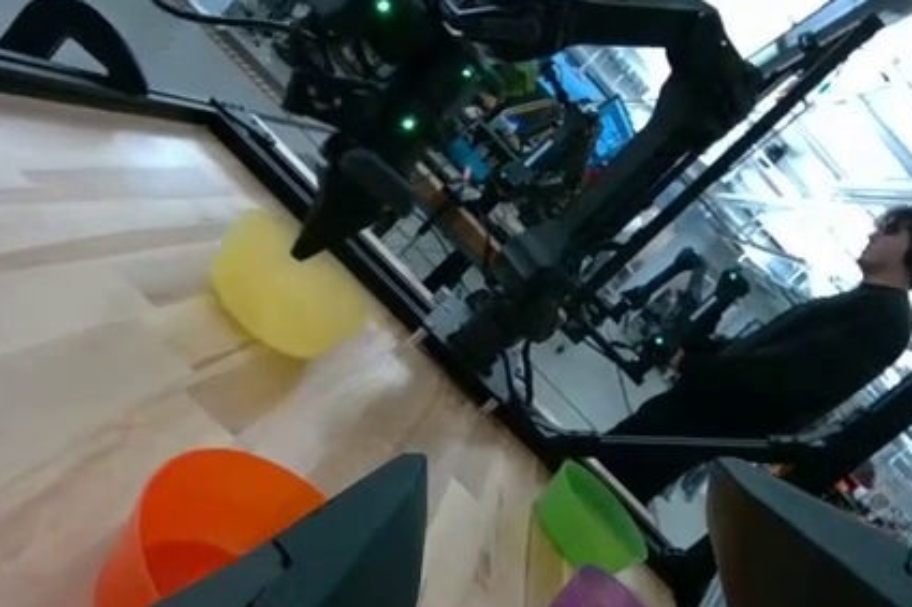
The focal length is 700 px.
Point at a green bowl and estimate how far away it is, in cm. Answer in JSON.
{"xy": [582, 513], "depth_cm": 63.3}
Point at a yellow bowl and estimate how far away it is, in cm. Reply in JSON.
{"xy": [295, 301], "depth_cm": 49.6}
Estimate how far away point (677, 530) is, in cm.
84.9
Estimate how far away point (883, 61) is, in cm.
412.8
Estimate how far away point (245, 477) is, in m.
0.312
